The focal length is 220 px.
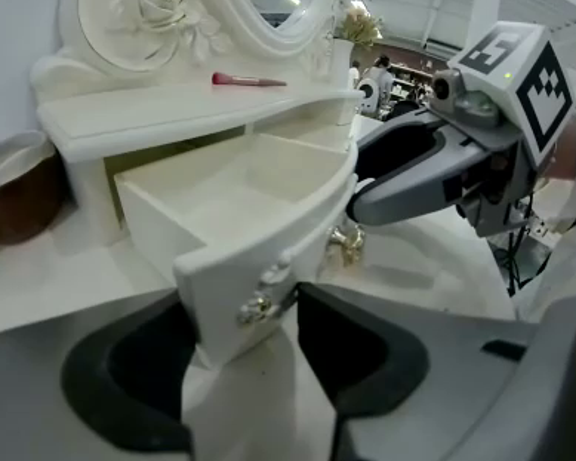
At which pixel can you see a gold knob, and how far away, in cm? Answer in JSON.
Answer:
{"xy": [265, 306], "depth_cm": 9.6}

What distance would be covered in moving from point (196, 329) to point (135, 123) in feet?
0.346

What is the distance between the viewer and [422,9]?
2426 millimetres

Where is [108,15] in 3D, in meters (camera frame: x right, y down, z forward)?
(-0.148, -0.180, 0.094)

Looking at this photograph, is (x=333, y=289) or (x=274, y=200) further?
(x=274, y=200)

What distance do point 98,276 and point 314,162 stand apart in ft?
0.548

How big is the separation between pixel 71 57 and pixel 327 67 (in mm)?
652

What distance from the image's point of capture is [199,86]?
0.205m

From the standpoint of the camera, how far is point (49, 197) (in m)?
0.111

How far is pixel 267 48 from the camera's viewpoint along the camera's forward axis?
0.286 m

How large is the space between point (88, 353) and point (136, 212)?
77 millimetres

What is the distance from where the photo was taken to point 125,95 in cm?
13.5

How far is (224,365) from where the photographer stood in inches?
4.21

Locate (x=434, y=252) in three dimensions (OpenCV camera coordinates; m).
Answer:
(0.149, 0.027, 0.219)

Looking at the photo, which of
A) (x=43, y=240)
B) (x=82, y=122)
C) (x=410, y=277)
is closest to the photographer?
(x=82, y=122)

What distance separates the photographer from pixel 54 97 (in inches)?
3.90

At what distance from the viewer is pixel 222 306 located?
8.0cm

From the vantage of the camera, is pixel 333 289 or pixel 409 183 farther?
pixel 409 183
